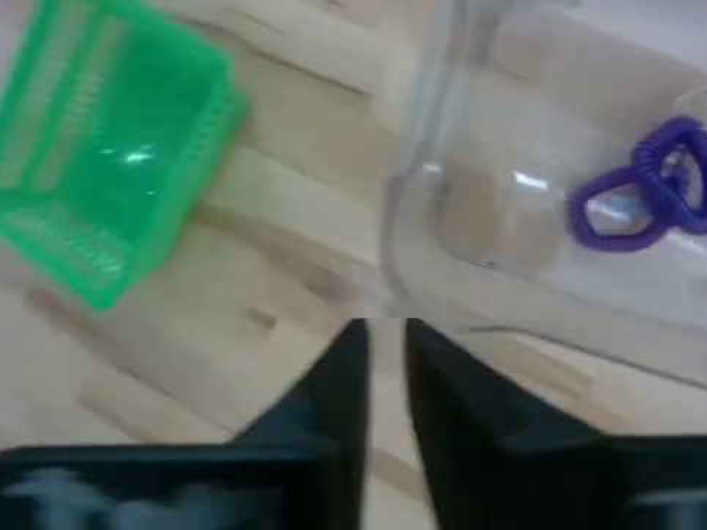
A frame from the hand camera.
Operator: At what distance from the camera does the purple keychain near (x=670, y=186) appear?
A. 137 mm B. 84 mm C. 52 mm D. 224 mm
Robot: D. 224 mm
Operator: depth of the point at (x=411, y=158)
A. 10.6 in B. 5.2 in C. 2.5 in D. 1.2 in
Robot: A. 10.6 in
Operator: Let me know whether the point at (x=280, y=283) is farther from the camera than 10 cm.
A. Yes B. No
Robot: A. Yes
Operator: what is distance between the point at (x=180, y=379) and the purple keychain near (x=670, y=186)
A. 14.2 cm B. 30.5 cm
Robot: B. 30.5 cm
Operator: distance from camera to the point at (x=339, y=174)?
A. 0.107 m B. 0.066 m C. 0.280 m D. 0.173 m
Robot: C. 0.280 m
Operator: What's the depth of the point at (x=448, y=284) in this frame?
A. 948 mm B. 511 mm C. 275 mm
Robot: C. 275 mm
